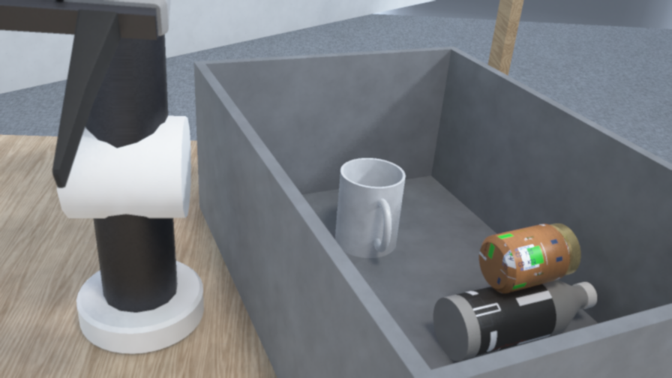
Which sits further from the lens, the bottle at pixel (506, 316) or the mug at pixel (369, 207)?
The mug

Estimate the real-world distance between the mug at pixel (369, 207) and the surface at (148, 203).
About 30.3 cm

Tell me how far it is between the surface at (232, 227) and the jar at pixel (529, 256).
About 33.5 cm

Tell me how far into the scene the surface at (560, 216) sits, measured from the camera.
About 80.0 cm

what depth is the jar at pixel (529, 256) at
About 66.4 cm

